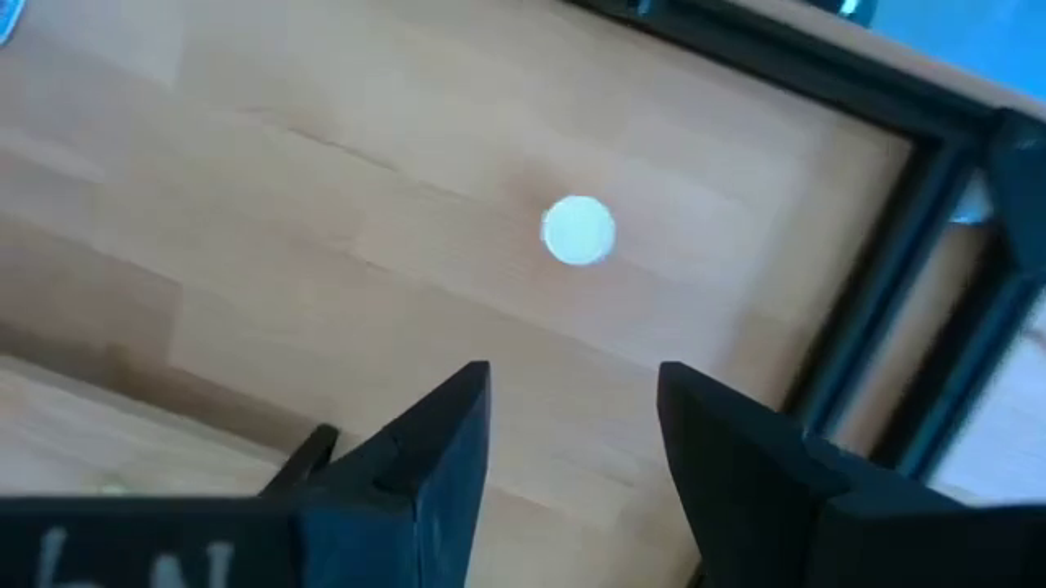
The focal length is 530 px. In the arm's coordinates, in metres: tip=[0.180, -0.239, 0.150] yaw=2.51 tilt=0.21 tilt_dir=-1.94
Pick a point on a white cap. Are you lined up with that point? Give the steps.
White cap: pixel (579, 227)
Where the gripper would land: (558, 278)
Error right in the picture ≈ 0.007 m
Error up in the picture ≈ 0.028 m
Picture right, in the arm's axes = (cos(yaw), sin(yaw)) = (cos(2.51), sin(2.51)) = (-0.807, 0.590)
Picture up, in the arm's axes = (-sin(yaw), cos(yaw)) = (-0.590, -0.807)
Move = error right × picture right + error up × picture up = 0.007 × (-0.807, 0.590) + 0.028 × (-0.590, -0.807) = (-0.022, -0.018) m
New position = tip + move = (0.180, -0.239) + (-0.022, -0.018) = (0.158, -0.257) m
Distance to move = √((-0.022)² + (-0.018)²) = 0.028 m
Lined up (within 0.02 m)? 0.028 ≥ 0.02, so no
